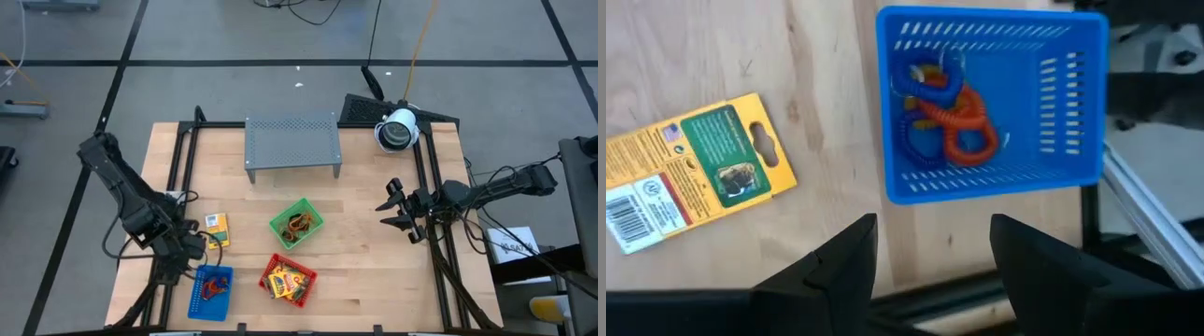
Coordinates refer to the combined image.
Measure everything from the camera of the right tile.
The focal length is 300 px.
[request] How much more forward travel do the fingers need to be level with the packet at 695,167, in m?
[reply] 0.087 m.
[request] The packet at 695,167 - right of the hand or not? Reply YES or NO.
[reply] NO.
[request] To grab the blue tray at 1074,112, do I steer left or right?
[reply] Right.
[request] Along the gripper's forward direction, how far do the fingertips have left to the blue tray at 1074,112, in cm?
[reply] 13.6 cm.
